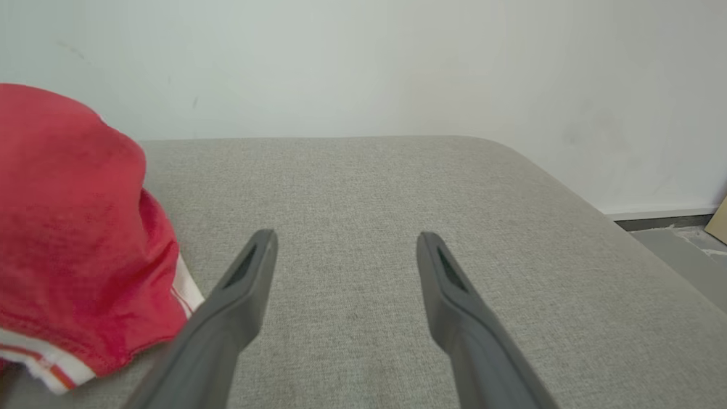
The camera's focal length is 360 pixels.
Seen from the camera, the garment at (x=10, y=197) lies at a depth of 13.5 centimeters.
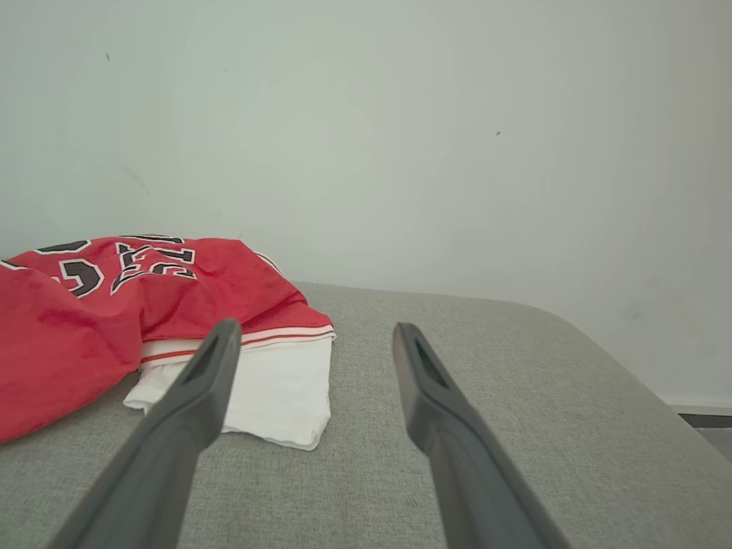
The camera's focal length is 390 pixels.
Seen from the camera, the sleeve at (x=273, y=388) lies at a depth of 25.9 centimeters.
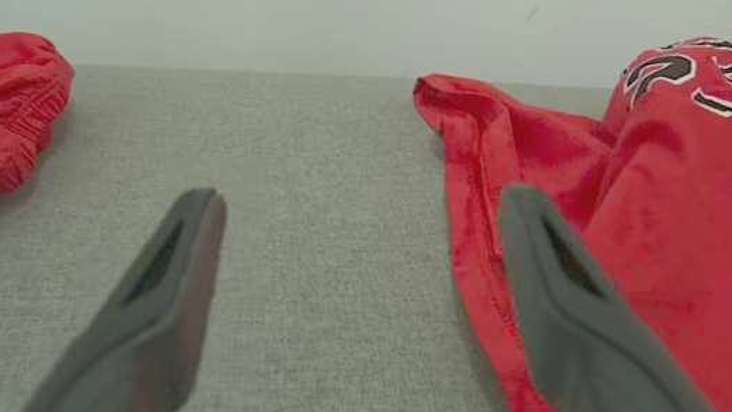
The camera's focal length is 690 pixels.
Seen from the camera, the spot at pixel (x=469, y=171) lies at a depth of 34.2 centimeters.
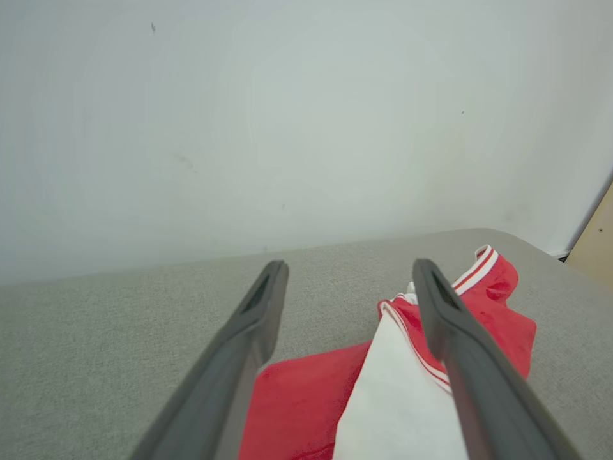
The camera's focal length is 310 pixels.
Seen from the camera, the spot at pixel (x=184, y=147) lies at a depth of 48.8 centimeters.
